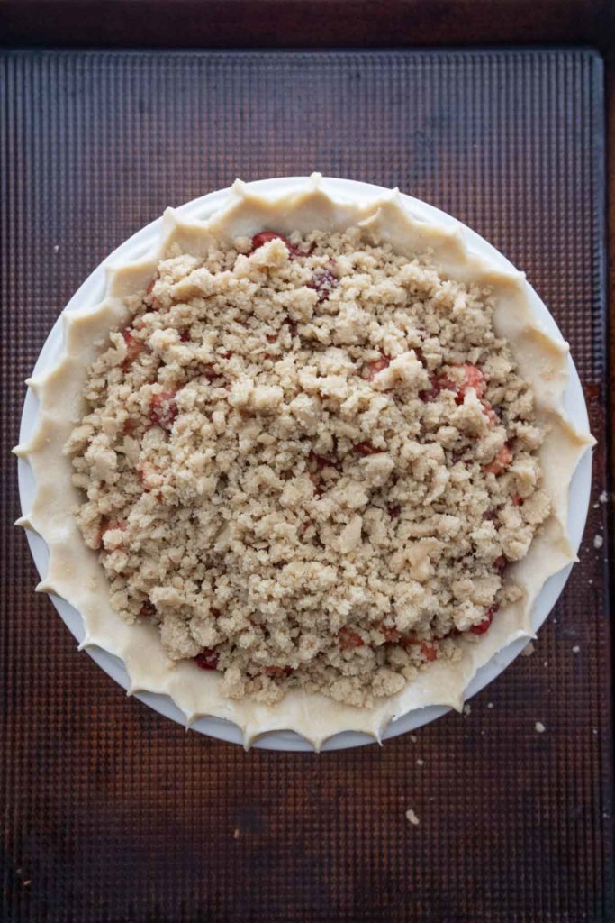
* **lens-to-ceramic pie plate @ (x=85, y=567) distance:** 56.1 centimetres
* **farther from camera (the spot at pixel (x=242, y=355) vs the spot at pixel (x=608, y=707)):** the spot at pixel (x=608, y=707)
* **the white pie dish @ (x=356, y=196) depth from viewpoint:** 58.0 centimetres
